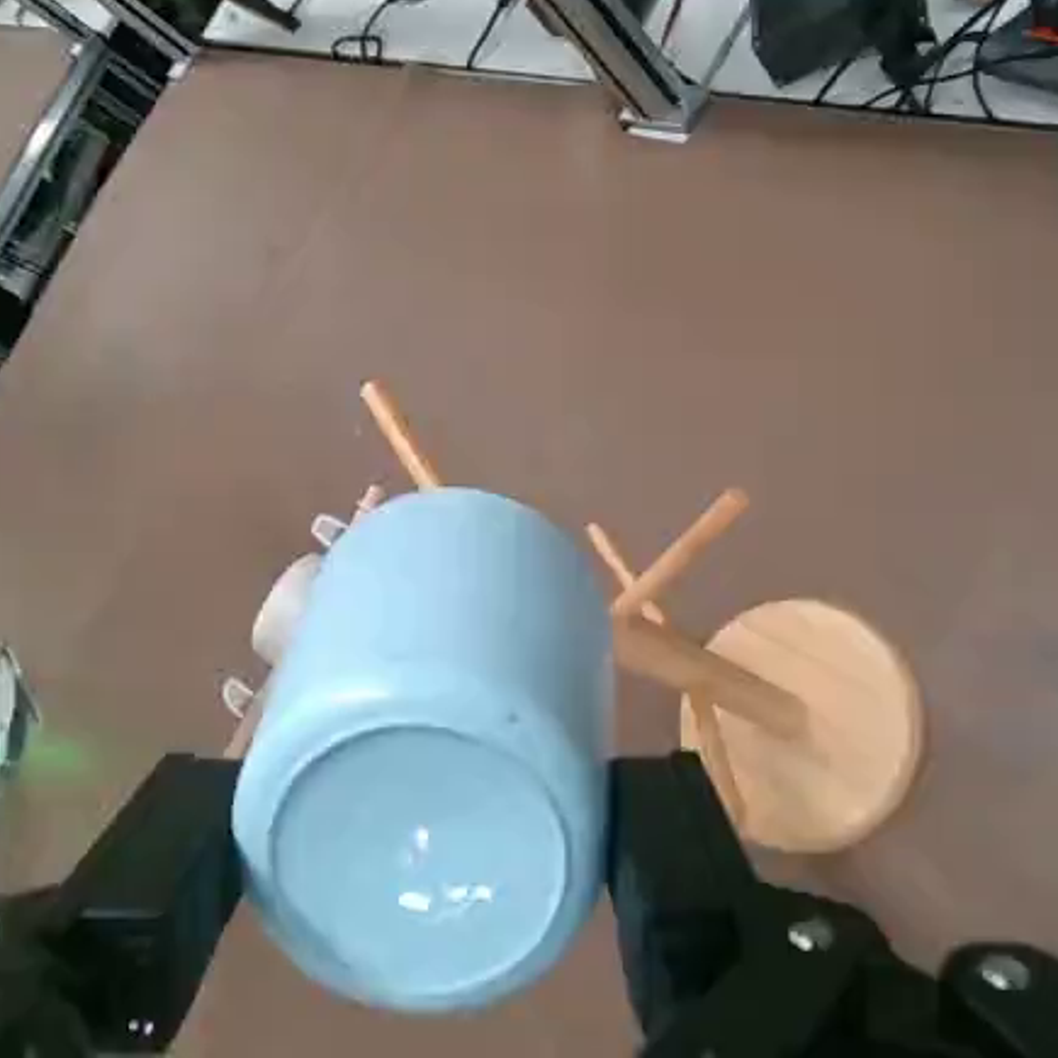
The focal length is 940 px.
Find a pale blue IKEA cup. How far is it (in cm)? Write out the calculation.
Location: (419, 808)
Edges: (253, 739), (607, 760)
Size in the image = sqrt((607 - 253)**2 + (760 - 739)**2) = 355 px
True size ~ 4.6 cm
Distance = focal length * true size / size in the image = 940 * 4.6 / 355 = 12.2 cm
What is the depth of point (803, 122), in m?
0.749
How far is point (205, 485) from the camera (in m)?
1.132
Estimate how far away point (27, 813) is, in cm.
112.2
